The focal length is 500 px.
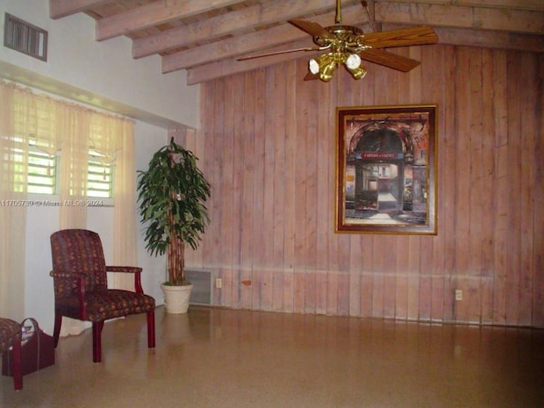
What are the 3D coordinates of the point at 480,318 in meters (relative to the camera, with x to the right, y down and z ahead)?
(2.34, 1.28, 5.65)

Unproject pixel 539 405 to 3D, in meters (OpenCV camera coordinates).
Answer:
(1.71, 1.29, 3.22)

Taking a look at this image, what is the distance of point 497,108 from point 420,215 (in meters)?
1.47

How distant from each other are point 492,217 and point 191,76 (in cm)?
394

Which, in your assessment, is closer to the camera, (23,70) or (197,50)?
(23,70)

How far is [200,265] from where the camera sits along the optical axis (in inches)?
256

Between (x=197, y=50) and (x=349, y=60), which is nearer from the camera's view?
(x=349, y=60)

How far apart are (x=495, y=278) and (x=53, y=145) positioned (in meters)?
4.79

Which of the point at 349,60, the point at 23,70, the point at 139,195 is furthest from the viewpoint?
the point at 139,195

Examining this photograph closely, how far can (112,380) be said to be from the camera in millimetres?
3614

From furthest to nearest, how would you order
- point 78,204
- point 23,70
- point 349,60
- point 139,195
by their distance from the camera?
point 139,195 → point 78,204 → point 23,70 → point 349,60

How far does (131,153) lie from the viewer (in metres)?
5.69

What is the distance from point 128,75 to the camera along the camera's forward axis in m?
5.15

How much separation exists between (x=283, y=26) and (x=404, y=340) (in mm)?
3442

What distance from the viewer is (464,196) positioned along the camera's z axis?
5.70 meters

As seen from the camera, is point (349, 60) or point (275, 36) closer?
point (349, 60)

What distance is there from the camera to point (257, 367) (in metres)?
3.96

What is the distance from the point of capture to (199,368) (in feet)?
12.8

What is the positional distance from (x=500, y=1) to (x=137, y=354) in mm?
4430

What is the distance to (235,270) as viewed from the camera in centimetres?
636

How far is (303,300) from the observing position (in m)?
6.13

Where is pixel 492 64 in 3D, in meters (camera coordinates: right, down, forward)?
(2.49, -1.57, 5.67)

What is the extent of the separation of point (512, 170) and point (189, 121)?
12.6 feet
